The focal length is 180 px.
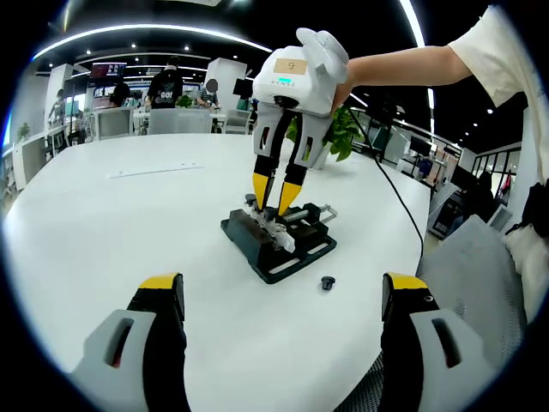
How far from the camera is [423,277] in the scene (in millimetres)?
239

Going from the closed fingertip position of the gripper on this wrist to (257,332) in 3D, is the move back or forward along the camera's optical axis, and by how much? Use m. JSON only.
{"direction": "forward", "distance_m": 0.024}

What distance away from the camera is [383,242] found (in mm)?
329

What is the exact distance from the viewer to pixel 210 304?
0.16 meters

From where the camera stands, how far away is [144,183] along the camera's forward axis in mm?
343

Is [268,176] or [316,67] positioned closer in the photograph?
[316,67]

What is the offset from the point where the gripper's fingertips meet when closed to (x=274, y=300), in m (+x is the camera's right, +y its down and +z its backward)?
(-0.010, 0.059, -0.064)

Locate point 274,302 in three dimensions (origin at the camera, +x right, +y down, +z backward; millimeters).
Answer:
(-6, 119, -178)

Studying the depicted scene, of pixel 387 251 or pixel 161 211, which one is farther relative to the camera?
pixel 387 251

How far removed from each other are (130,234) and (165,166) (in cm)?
31.8

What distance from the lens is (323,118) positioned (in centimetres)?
17.9

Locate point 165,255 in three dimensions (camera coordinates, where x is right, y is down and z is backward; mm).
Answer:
(-152, 78, -195)

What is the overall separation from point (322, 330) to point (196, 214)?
26.6 cm

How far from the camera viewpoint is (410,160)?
4.03 meters

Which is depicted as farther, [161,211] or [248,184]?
[248,184]

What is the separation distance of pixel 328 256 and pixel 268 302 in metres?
0.13

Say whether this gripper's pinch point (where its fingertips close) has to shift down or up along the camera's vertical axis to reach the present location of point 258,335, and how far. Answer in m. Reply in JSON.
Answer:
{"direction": "down", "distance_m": 0.077}

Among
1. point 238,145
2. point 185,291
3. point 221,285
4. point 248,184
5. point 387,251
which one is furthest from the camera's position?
point 238,145

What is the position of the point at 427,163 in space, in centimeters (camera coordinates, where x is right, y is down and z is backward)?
(405.0, -90.7, -367.2)

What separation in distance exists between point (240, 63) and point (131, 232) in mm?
6036

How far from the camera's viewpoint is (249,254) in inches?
8.63

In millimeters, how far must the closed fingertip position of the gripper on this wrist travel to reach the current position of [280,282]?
103

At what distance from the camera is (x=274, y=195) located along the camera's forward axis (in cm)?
43.0

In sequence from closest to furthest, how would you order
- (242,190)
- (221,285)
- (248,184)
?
(221,285)
(242,190)
(248,184)

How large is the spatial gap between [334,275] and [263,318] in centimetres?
12.2

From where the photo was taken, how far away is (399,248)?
12.47 inches

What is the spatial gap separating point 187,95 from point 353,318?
12.000ft
